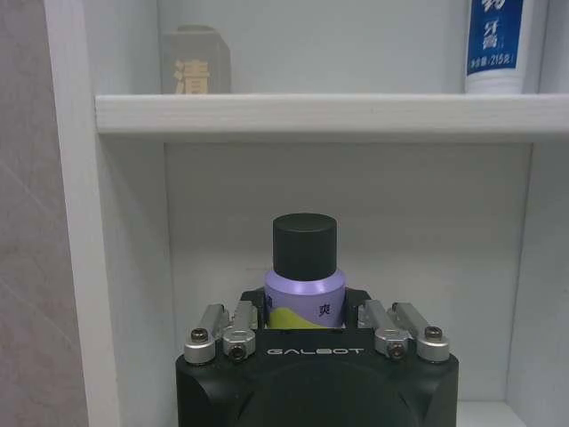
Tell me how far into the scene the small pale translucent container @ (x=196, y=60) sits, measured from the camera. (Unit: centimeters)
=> approximately 18.9 cm
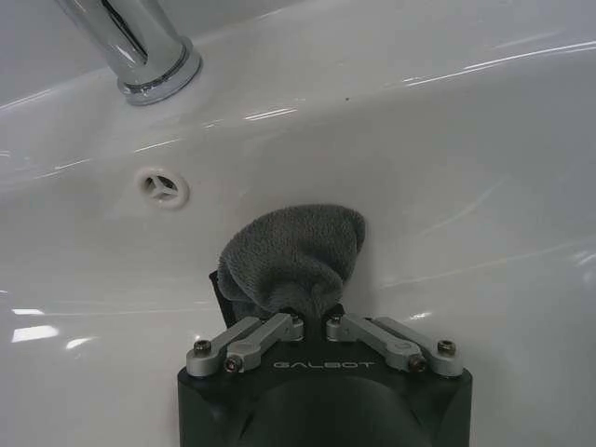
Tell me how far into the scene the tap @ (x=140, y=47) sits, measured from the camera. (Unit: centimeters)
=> approximately 18.2 cm
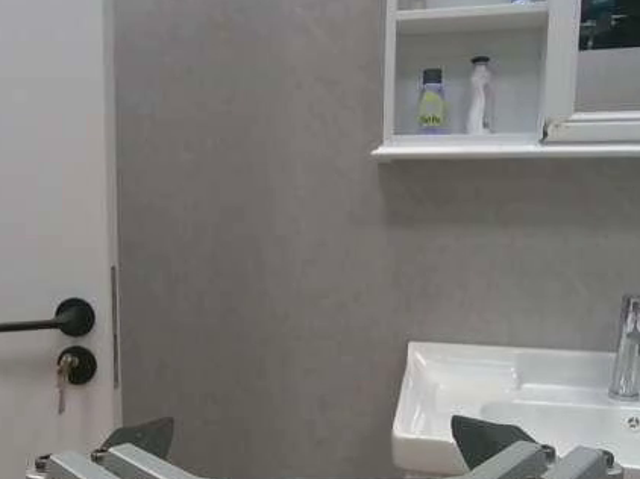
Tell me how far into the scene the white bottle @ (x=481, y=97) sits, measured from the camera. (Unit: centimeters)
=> approximately 26.0 cm
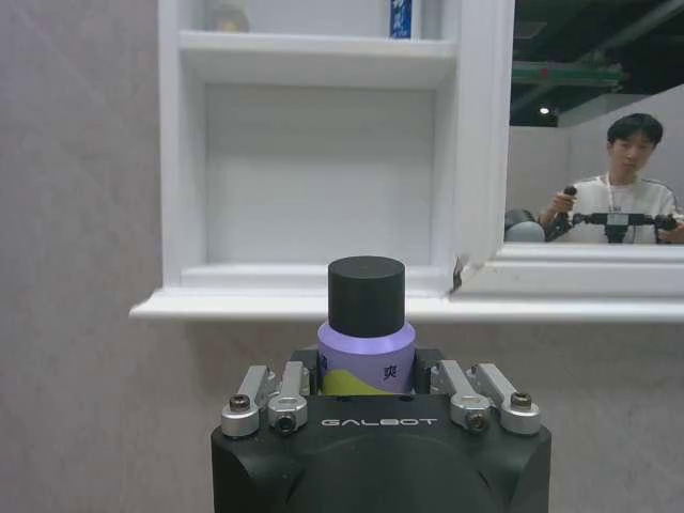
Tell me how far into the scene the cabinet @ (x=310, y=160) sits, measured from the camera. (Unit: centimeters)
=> approximately 49.3 cm
